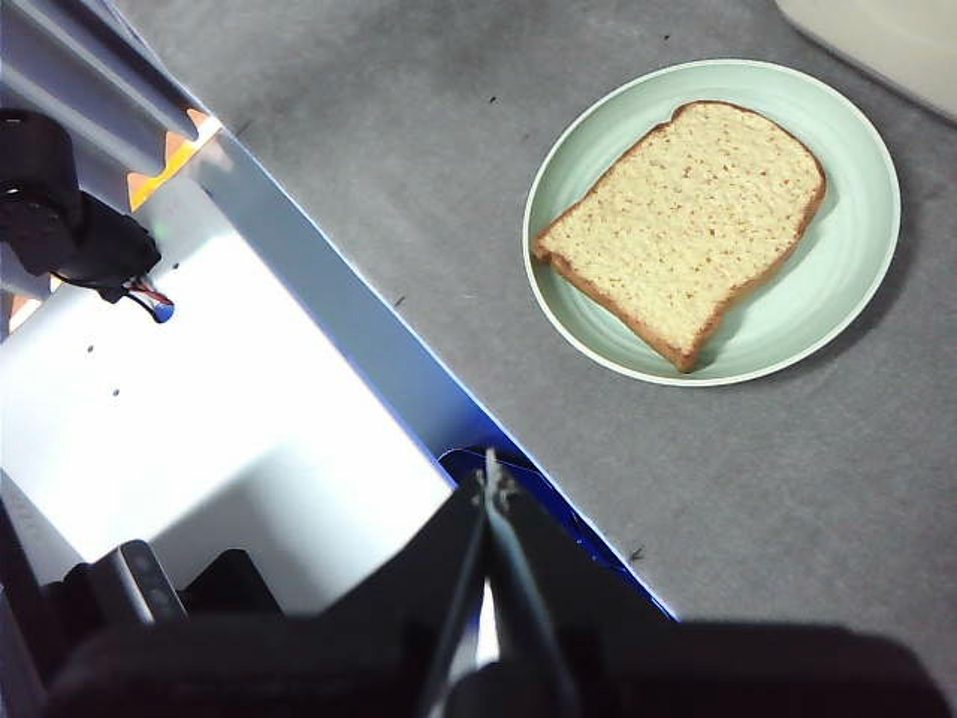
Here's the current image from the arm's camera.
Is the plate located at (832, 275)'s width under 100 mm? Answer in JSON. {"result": false}
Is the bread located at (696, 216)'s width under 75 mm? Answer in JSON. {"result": false}
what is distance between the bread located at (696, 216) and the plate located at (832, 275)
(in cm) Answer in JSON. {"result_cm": 7.8}
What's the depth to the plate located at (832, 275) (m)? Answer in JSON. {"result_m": 0.360}
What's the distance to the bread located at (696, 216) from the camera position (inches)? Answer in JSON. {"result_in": 15.0}
